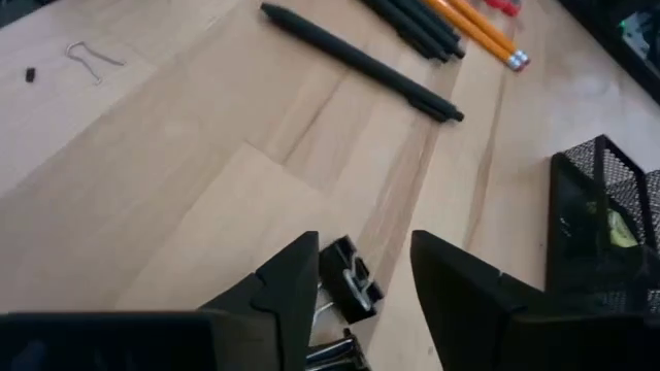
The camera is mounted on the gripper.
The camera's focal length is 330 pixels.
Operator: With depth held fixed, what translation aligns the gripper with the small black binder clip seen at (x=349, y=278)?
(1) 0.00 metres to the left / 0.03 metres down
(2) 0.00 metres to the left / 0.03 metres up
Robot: 1
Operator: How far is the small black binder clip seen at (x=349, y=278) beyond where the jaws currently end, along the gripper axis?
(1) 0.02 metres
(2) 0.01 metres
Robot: 1
